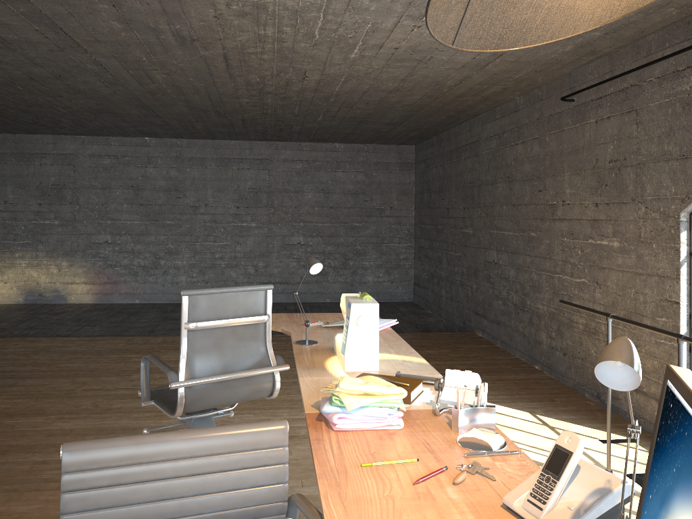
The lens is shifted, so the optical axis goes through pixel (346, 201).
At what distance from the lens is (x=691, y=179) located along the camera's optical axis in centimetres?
341

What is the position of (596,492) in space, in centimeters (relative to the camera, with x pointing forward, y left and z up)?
(115, -48, -56)

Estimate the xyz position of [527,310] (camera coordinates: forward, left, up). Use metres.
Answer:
(5.53, -1.68, -1.01)

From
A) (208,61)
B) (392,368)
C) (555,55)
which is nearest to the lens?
(392,368)

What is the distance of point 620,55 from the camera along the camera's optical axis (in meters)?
4.13

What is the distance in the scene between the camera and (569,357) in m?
4.75

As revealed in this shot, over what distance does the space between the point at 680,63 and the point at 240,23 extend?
8.67 ft

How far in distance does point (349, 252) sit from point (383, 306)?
3.48 ft

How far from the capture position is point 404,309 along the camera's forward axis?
29.8 feet

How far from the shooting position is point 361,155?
9.83 metres

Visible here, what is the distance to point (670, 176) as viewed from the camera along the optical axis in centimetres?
359

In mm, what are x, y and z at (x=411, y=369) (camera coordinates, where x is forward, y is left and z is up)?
(2356, -258, -663)

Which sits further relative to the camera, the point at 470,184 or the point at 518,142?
the point at 470,184

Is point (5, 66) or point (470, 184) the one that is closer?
point (5, 66)

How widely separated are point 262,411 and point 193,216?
5.84 meters

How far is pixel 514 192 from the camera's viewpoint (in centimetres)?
586

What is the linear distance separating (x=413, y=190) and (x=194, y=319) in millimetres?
7589

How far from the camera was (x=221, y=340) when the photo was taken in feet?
8.70

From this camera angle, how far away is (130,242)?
9.33m

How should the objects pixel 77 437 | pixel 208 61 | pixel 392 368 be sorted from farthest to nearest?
1. pixel 208 61
2. pixel 77 437
3. pixel 392 368

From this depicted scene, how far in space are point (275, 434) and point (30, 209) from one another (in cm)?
909

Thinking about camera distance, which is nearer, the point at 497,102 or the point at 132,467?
the point at 132,467

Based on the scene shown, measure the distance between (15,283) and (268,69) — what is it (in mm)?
6551
